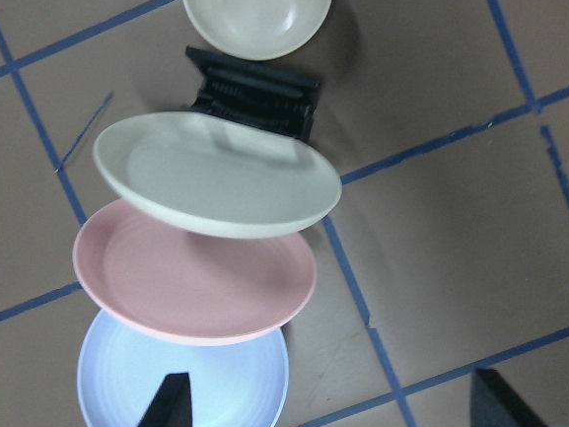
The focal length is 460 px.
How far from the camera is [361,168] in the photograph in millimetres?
463

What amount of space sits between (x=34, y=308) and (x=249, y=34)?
357 millimetres

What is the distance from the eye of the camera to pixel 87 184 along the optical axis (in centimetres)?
46.5

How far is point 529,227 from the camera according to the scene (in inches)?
18.51

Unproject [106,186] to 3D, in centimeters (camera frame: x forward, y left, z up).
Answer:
(46.5, 18.0, 2.7)

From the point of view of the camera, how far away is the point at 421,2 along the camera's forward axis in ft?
1.465

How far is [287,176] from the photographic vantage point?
15.82 inches

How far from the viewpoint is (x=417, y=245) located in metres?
0.472

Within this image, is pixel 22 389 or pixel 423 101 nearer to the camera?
pixel 423 101

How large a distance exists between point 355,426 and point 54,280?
1.160ft

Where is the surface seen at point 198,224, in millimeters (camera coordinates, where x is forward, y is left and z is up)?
(314, 59, -7)

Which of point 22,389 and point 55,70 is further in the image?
point 22,389

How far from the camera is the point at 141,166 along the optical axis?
35.4 centimetres

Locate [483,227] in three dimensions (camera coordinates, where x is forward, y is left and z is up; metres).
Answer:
(0.470, -0.207, -0.014)

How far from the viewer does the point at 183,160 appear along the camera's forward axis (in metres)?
0.386

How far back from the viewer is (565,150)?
462 millimetres

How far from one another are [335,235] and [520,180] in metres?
0.198

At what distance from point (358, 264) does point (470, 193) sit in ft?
0.449

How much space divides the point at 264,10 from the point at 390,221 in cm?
24.3

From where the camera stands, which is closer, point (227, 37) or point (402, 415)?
point (227, 37)

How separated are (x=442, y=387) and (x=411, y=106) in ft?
0.982
